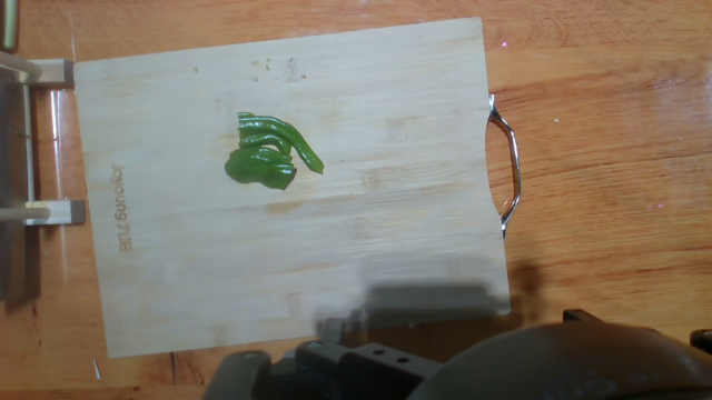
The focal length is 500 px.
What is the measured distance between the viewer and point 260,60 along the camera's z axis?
40.8 centimetres

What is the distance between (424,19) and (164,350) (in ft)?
1.15

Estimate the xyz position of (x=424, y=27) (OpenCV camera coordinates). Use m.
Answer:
(0.050, -0.142, 0.408)

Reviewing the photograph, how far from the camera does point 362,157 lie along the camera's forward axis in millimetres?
410

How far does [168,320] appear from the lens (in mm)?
417

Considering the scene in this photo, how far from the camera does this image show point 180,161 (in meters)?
0.41

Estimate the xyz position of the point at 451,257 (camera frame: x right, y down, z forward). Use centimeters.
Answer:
(7.2, 4.5, 41.3)

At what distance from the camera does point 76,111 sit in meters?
0.42

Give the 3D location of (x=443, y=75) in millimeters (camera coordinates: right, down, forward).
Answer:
(65, -103, 408)

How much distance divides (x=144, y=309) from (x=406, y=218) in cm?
22.9

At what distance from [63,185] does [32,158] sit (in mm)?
33

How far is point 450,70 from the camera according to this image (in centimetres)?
40.8

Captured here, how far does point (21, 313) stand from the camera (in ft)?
1.41

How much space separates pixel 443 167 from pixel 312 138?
0.11m

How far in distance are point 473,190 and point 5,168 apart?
372mm

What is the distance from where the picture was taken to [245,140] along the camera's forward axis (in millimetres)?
403

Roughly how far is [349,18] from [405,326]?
26.2 cm

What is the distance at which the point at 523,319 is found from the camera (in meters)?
0.43
